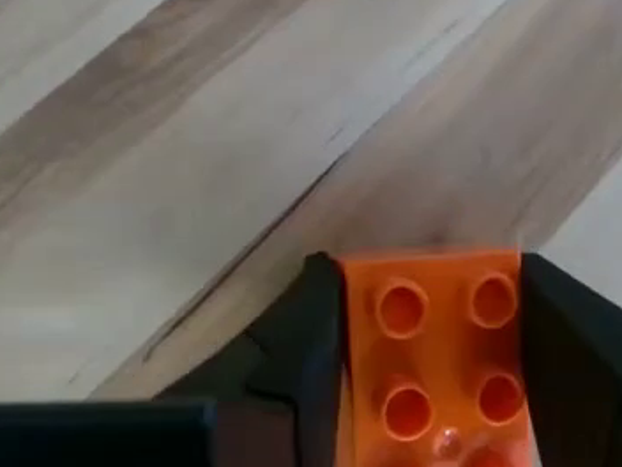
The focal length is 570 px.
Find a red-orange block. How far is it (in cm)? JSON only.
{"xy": [435, 441], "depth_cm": 9.0}
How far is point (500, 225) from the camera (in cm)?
11.0
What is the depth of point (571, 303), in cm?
8.3
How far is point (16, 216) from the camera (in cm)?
9.1
